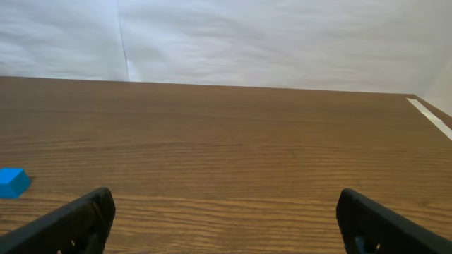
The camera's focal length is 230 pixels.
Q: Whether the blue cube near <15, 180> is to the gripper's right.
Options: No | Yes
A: No
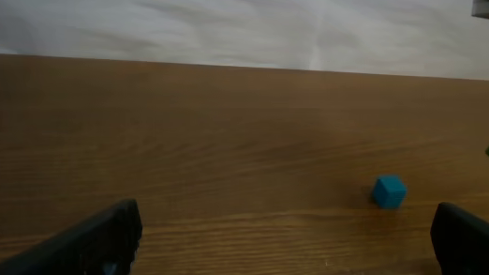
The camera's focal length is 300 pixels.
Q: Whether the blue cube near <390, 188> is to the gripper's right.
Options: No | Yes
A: Yes
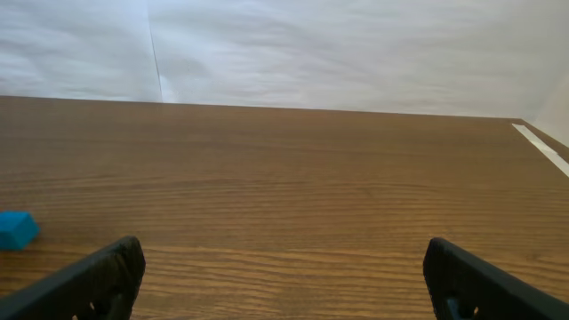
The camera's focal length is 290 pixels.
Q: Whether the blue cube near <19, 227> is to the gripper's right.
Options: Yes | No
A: No
